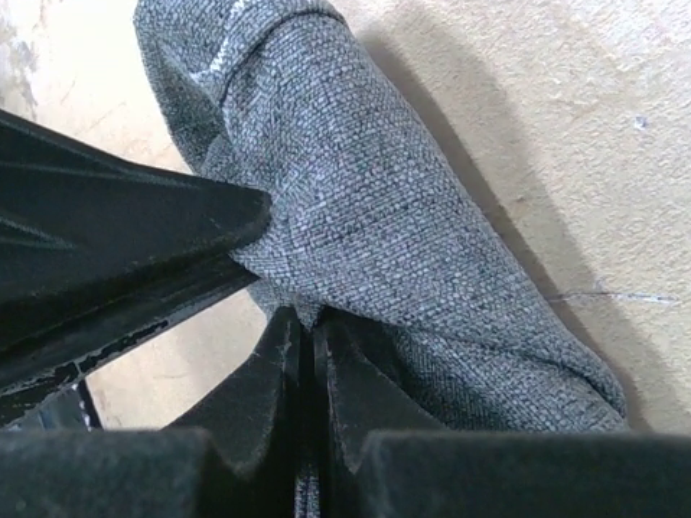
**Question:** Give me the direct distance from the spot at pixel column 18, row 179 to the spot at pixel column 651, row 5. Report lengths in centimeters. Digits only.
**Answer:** 12.1

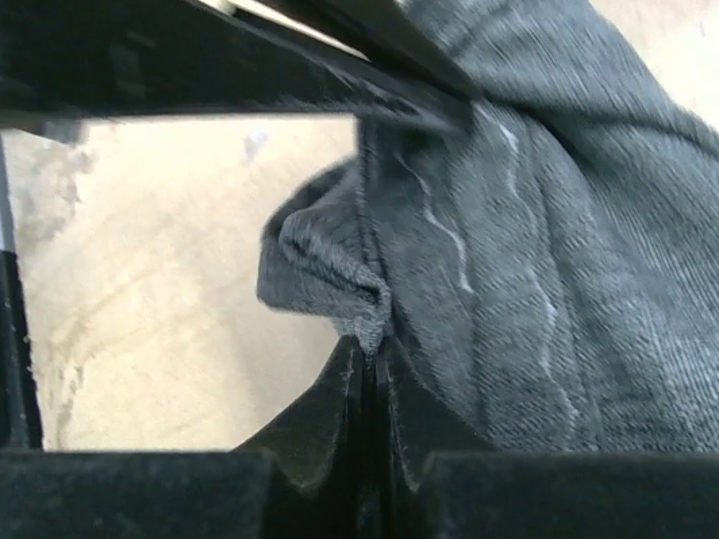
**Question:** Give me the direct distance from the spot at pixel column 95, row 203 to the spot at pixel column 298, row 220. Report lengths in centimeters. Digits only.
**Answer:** 20.6

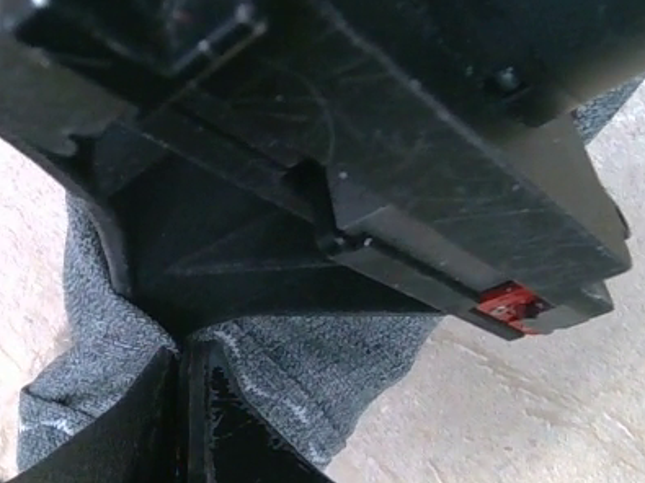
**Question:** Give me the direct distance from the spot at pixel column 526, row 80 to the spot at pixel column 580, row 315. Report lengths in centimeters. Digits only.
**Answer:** 4.3

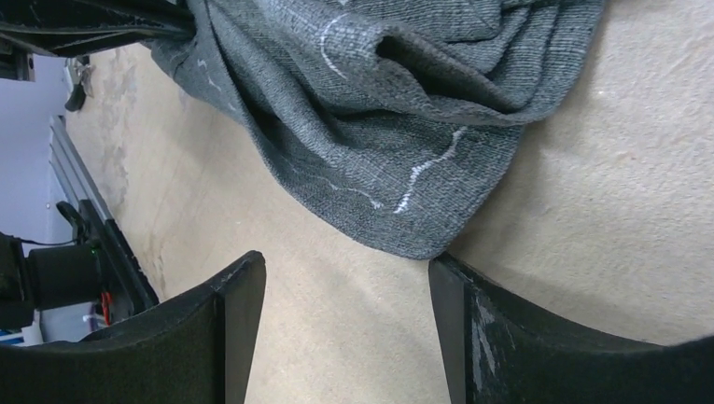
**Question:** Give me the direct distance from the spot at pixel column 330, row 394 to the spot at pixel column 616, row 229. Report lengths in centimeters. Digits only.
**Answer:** 15.0

